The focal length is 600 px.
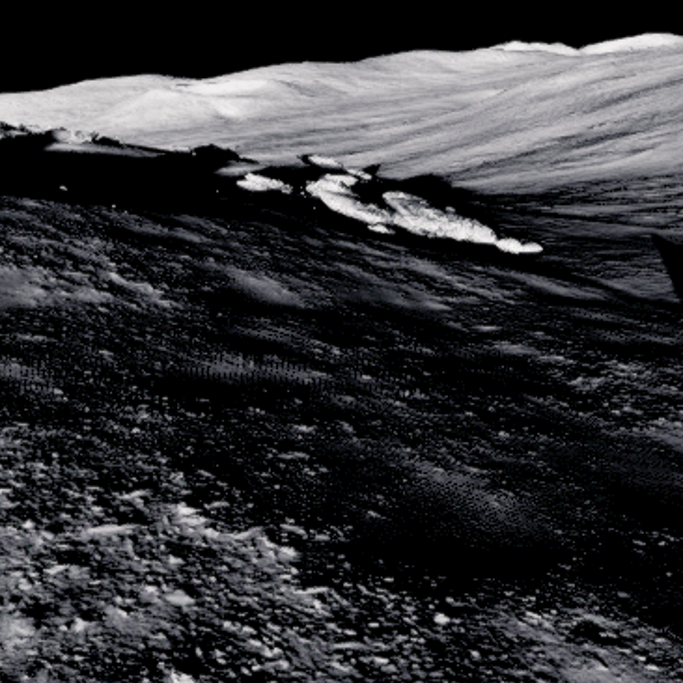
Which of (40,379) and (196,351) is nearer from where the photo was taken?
(40,379)

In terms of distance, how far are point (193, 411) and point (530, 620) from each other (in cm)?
243

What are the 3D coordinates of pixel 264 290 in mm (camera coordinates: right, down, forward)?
(-828, -617, 6927)

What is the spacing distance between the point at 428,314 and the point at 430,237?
17.7 feet

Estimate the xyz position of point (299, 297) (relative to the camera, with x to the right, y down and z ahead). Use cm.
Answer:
(-43, -53, 690)

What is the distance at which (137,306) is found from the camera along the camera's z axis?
19.7 feet

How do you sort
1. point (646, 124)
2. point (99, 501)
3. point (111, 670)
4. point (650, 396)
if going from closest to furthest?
point (111, 670) < point (99, 501) < point (650, 396) < point (646, 124)

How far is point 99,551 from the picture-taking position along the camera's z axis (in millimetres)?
2881

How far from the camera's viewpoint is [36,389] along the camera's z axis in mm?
4202

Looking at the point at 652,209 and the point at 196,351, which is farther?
the point at 652,209

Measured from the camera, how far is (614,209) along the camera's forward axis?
1833cm

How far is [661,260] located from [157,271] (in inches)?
355

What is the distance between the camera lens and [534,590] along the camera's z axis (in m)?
2.75

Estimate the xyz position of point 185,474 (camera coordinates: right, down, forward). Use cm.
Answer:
(-79, 67, 341)

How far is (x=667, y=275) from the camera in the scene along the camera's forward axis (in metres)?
9.69

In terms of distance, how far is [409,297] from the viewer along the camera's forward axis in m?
7.57

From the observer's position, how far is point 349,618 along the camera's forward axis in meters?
2.59

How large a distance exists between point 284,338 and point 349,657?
3.50 meters

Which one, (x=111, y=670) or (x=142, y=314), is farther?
(x=142, y=314)

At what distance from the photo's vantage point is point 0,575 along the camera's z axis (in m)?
2.75

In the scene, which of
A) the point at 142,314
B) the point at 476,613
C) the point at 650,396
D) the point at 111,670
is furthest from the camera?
the point at 142,314

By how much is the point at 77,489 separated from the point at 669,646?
2.80m

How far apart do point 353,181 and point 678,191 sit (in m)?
12.5
